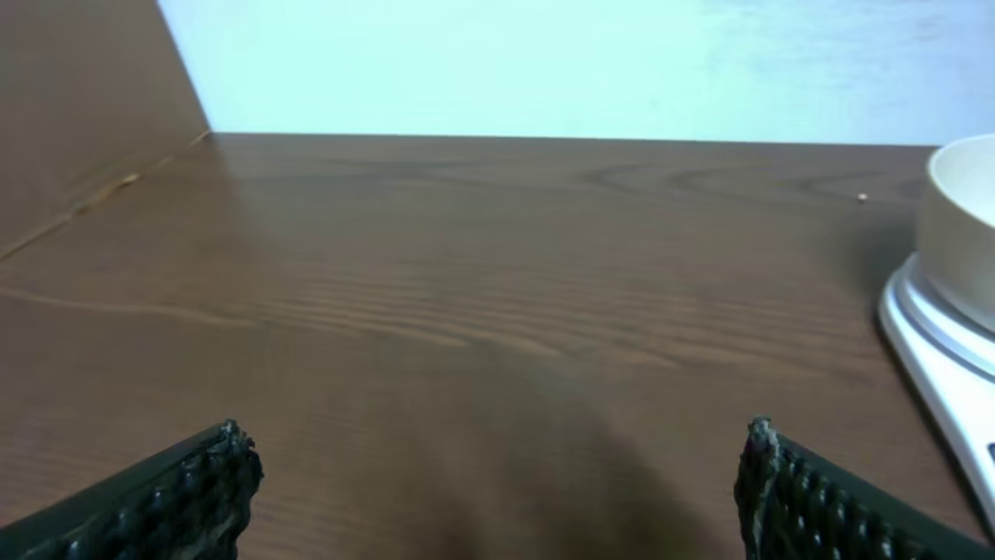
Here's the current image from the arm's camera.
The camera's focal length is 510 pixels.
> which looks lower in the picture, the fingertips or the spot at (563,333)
The fingertips
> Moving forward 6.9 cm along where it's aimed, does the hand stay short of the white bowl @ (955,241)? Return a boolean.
True
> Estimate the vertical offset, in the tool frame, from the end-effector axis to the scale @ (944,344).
Down: 7.8 cm
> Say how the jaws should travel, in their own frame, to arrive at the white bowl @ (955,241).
Right: 23.0 cm, down: 2.1 cm and forward: 16.6 cm
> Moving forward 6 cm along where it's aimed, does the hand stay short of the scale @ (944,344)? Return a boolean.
True
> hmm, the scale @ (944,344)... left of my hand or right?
Right
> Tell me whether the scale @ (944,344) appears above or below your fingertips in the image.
Above
